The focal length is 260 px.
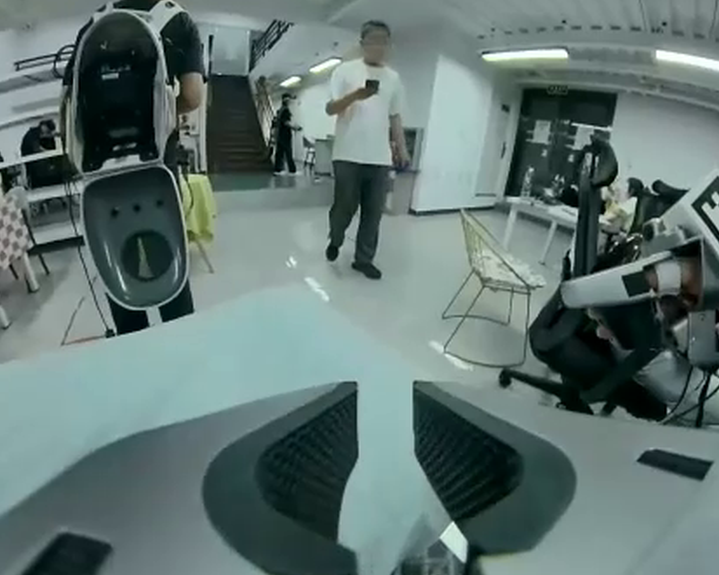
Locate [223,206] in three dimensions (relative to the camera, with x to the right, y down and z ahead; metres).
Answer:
(-1.872, -1.055, 3.310)

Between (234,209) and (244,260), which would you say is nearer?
(244,260)

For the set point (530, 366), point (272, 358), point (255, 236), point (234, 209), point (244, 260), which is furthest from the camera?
point (234, 209)

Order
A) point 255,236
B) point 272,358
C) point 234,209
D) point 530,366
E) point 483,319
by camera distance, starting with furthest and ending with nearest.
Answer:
1. point 234,209
2. point 255,236
3. point 483,319
4. point 530,366
5. point 272,358

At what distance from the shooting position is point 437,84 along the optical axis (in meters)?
2.821

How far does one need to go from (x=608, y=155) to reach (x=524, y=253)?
250.1 centimetres

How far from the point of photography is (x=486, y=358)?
133.5cm

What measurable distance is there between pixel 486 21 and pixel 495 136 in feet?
6.944

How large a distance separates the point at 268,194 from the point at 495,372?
345.6 cm

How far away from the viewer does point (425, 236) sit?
9.796 feet

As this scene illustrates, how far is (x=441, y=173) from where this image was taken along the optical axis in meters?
3.618

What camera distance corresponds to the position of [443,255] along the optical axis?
2542mm

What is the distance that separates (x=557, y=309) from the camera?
81.2 cm

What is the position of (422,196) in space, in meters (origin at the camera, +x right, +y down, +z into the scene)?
(0.920, -1.358, 3.652)

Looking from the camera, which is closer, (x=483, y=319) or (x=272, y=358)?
(x=272, y=358)

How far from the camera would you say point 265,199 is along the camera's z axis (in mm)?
3493

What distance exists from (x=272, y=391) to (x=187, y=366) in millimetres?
112

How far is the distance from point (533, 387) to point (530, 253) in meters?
2.157

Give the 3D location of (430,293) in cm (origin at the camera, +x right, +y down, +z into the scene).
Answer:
(53.0, 5.2, 191.2)

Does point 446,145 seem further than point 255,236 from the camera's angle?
Yes

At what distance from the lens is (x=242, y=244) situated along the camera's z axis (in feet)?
7.972

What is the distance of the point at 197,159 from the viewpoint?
428.0cm

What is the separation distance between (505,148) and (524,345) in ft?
14.645
